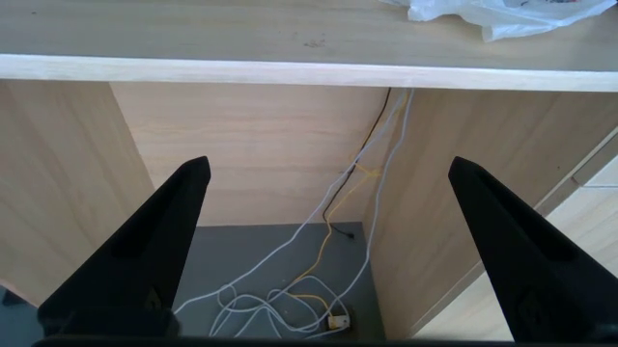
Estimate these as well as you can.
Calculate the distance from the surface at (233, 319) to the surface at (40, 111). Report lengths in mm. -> ~778 mm
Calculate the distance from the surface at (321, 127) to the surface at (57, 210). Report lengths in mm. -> ~631 mm
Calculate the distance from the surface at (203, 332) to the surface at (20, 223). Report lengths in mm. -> ~667 mm
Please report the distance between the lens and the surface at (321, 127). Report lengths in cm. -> ~90.6 cm
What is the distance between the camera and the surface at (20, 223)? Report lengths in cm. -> ~50.0 cm
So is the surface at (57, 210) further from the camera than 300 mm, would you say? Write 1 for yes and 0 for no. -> 1
